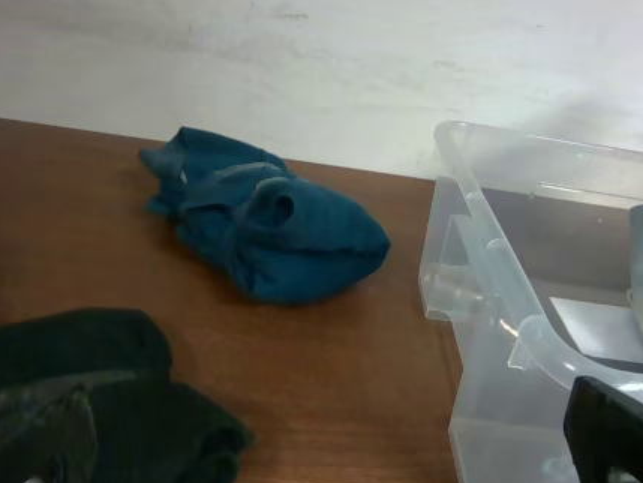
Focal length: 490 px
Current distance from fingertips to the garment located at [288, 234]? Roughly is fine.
The separation between the fingertips and the garment located at [288, 234] measures 27 centimetres.
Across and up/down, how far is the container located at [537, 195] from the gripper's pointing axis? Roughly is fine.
Aligning the claw with the container located at [537, 195] in the end effector's frame takes 17 centimetres right and 8 centimetres down.
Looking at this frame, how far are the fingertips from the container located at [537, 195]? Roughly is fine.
Measured from the fingertips, the container is 37 centimetres away.
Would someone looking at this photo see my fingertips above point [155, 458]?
Yes.
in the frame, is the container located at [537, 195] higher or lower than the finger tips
In the frame, the container located at [537, 195] appears higher than the finger tips.
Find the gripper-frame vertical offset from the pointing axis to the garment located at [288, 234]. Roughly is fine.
The TCP, moving up or down in the gripper's frame to center on the garment located at [288, 234], needs to go 9 centimetres down.
